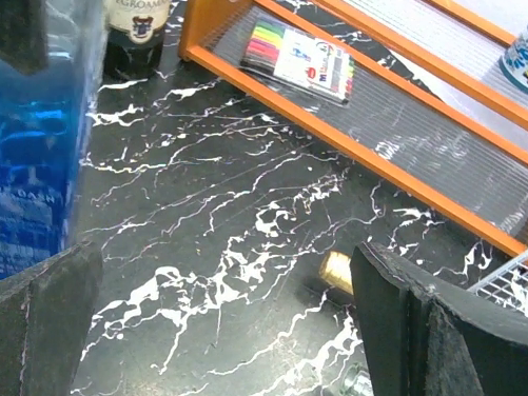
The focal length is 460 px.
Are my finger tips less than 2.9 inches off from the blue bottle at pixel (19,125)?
Nope.
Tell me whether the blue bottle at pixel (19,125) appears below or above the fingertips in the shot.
Above.
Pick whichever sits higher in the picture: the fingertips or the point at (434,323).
The fingertips.
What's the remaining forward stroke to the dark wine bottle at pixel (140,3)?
~13.5 inches.
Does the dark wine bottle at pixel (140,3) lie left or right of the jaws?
Left.
